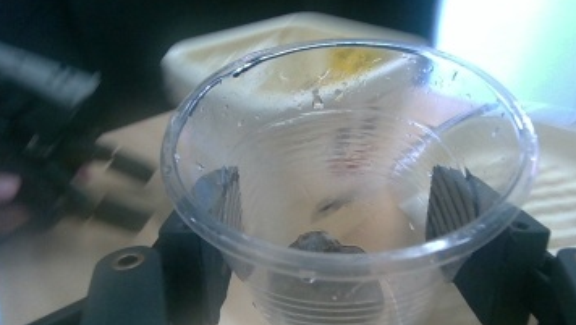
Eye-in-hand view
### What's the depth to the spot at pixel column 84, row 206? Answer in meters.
0.267

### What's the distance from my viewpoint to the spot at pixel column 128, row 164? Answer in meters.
0.351

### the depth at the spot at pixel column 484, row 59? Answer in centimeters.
165.2

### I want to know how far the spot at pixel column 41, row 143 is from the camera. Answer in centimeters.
26.6

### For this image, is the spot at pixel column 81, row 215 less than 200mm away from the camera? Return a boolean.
False

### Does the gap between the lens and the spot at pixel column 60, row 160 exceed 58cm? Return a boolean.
False

